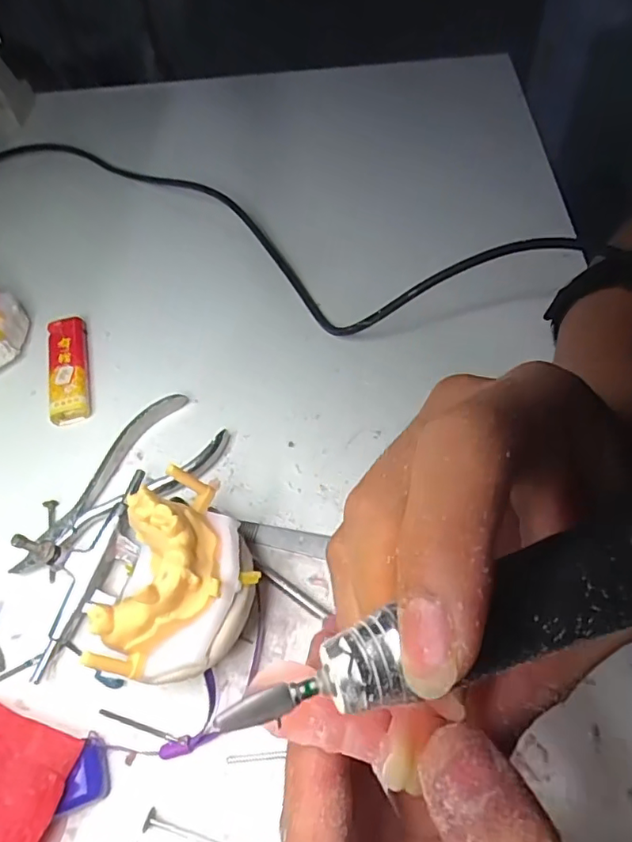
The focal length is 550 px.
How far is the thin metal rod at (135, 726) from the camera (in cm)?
22.8
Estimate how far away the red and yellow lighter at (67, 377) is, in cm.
33.9
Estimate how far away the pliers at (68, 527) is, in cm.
28.5
